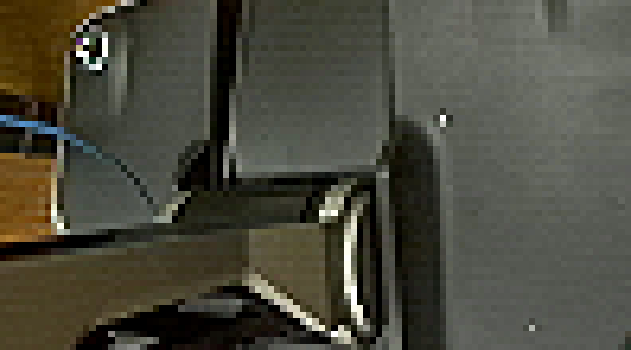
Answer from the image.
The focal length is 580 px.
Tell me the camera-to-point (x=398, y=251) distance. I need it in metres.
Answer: 0.447 meters
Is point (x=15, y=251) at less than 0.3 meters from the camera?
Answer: yes
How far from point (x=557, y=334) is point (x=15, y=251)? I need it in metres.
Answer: 0.350 meters
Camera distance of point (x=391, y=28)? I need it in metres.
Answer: 0.494 meters
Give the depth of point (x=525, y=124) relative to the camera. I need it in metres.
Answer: 0.440 meters
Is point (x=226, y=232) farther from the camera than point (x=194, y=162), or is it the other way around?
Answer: point (x=194, y=162)
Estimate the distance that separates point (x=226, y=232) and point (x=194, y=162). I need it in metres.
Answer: 0.277 meters
